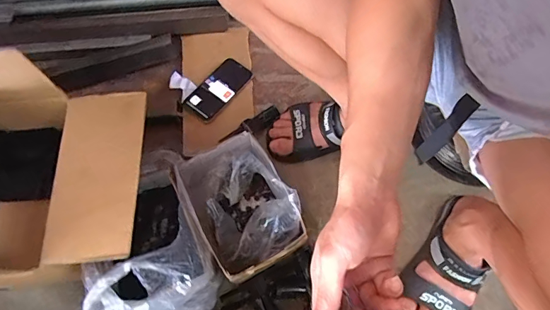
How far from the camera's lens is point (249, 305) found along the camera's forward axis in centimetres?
66.1

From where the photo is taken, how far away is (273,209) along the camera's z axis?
2.159ft

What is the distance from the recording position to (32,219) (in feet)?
2.42

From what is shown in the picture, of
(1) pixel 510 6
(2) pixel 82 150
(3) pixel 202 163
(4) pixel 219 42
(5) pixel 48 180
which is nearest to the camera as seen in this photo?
(1) pixel 510 6

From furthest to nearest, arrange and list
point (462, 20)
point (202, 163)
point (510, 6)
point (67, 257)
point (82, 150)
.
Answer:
point (202, 163) > point (82, 150) > point (67, 257) > point (462, 20) > point (510, 6)

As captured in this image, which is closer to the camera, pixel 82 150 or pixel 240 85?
pixel 82 150

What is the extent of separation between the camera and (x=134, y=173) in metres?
0.60

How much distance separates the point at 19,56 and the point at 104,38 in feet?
1.03

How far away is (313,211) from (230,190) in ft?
0.51

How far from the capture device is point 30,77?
2.023 feet

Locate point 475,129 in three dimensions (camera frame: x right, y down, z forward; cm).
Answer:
(26.4, -3.3, 53.1)

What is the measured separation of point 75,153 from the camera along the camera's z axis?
61.7 cm

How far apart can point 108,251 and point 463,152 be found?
54.4cm

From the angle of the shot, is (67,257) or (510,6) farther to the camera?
(67,257)

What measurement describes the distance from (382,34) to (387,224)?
181 mm

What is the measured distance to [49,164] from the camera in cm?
76.0

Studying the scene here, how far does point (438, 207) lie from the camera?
0.72 meters

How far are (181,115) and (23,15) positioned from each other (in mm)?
428

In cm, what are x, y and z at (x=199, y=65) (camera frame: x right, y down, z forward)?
(-15.9, -18.9, 85.4)

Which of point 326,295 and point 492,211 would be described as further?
point 492,211

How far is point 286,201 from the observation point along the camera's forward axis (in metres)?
0.63

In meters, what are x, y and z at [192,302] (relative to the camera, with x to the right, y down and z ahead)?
(-0.124, 0.222, 0.607)

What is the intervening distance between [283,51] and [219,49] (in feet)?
1.21
